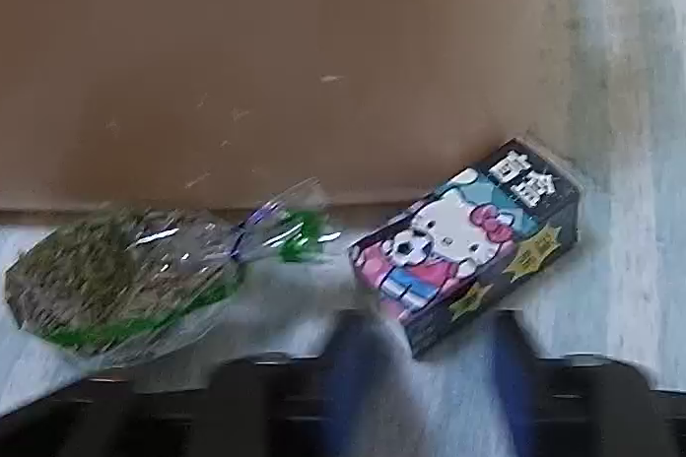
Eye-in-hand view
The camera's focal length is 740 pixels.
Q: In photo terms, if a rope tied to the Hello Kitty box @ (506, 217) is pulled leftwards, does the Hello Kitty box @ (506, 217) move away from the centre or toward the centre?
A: toward the centre
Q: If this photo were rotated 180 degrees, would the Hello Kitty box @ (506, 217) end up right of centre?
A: no
